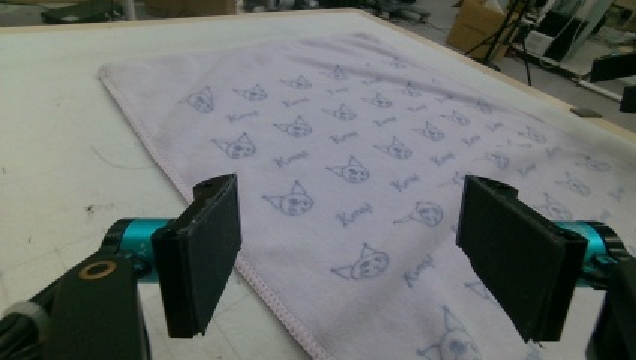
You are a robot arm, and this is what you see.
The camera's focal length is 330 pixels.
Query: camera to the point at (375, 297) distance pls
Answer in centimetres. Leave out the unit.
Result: 16.3
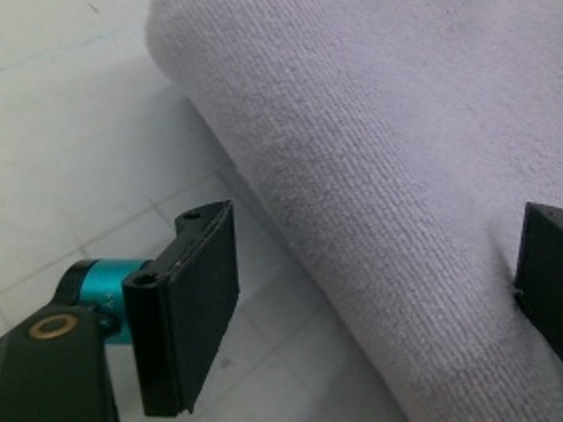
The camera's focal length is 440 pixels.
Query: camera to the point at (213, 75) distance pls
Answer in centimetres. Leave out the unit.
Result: 9.9
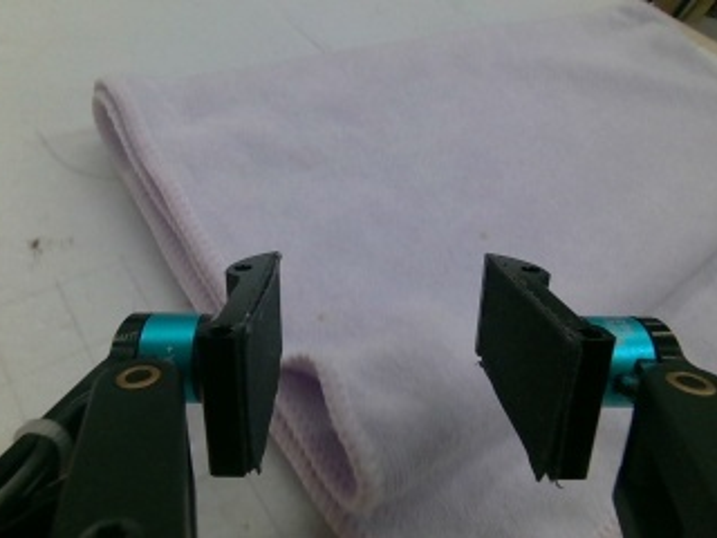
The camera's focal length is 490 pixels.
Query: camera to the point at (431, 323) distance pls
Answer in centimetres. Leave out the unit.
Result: 14.8
